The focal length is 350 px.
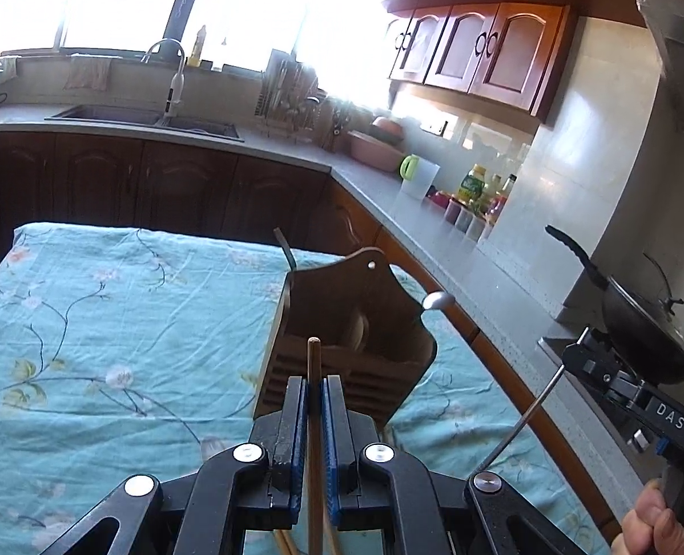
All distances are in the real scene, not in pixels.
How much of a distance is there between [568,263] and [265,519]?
95.2 cm

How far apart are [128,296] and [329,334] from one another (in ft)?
0.923

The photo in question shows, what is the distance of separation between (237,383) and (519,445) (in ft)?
1.340

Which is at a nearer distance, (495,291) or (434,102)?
(495,291)

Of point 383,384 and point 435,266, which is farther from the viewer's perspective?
point 435,266

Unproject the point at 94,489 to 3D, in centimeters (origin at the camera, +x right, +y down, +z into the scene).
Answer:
(-19.8, 17.2, 19.4)

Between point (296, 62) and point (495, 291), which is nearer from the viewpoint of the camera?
point (495, 291)

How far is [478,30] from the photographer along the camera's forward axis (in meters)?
1.011

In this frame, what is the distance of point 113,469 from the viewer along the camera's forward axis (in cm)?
21.9

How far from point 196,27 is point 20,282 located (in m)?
1.720

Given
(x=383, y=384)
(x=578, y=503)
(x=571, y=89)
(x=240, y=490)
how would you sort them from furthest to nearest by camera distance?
1. (x=571, y=89)
2. (x=578, y=503)
3. (x=383, y=384)
4. (x=240, y=490)

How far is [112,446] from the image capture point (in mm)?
236

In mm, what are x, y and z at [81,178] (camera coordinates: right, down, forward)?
(-933, -381, 991)

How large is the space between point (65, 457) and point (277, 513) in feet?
0.929

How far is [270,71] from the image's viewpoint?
1.396 meters

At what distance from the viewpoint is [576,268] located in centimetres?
76.2

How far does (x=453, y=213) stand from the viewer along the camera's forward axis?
1212mm

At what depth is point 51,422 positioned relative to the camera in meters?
0.218

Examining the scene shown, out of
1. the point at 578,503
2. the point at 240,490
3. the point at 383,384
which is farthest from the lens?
the point at 578,503

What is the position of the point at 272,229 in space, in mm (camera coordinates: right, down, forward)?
(-280, -199, 1408)

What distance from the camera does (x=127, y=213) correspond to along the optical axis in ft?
3.744

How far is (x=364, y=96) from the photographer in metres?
1.924

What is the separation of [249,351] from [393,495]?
37.9 cm
